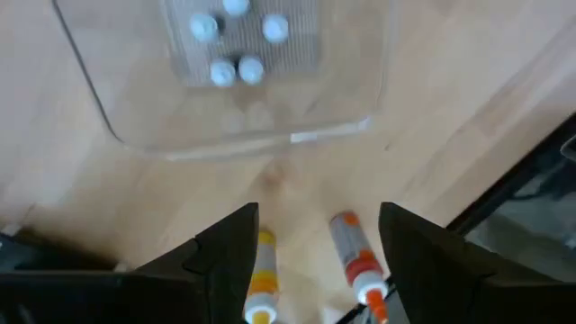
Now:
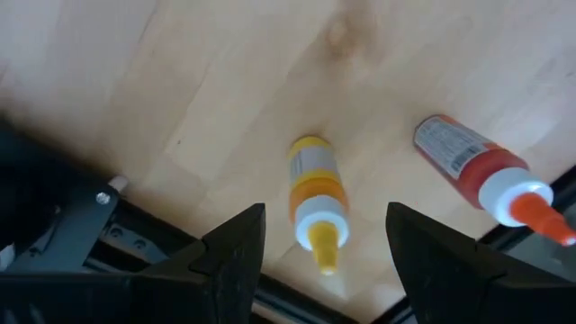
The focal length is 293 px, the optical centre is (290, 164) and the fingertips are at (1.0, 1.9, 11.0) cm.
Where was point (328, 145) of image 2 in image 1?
[272, 238]
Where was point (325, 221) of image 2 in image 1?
[262, 311]
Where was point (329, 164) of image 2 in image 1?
[270, 262]
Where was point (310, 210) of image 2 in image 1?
[255, 302]
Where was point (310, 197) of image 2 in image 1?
[255, 292]
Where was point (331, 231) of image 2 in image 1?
[265, 317]
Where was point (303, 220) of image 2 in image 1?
[250, 310]
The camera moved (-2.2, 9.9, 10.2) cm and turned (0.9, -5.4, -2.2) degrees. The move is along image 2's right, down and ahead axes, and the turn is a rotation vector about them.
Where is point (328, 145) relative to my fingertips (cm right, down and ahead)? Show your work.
Match in image 1: (272, 238)
Lens distortion: small
Without the rotation = (272, 238) rotated by (-0.9, 5.4, 2.2) degrees = (297, 243)
Disparity in y = 243 - 145 = 98 px
Pixels from centre = 243 - 164 = 79 px
Depth = (focal length · move down - pixels from centre · move ahead) / disparity = (293 · 9.9 - 79 · 10.2) / 98 = (2900.7 - 805.8) / 98 = 2094.9 / 98 = 21.4 cm
Right of the camera = (x - centre x) · depth / focal length = (328 - 290) · 21.4 / 293 = 2.8 cm
Down from the camera = (y - centre y) · depth / focal length = (145 - 164) · 21.4 / 293 = -1.4 cm
Offset = (right, down, depth) - fingertips = (2.8, -1.4, 21.4) - (1.0, 1.9, 11.0) = (1.8, -3.3, 10.4) cm
Between the fingers? no
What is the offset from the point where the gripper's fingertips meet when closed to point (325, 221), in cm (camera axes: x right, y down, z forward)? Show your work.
Match in image 1: (262, 311)
Lens distortion: small
Without the rotation = (262, 311) rotated by (-0.9, 5.4, 2.2) degrees = (284, 315)
Disparity in y = 315 - 221 = 94 px
Pixels from centre = 315 - 164 = 151 px
Depth = (focal length · move down - pixels from centre · move ahead) / disparity = (293 · 9.9 - 151 · 10.2) / 94 = (2900.7 - 1540.2) / 94 = 1360.5 / 94 = 14.5 cm
Right of the camera = (x - centre x) · depth / focal length = (325 - 290) · 14.5 / 293 = 1.7 cm
Down from the camera = (y - centre y) · depth / focal length = (221 - 164) · 14.5 / 293 = 2.8 cm
Offset = (right, down, depth) - fingertips = (1.7, 2.8, 14.5) - (1.0, 1.9, 11.0) = (0.7, 0.9, 3.5) cm
Between the fingers? no
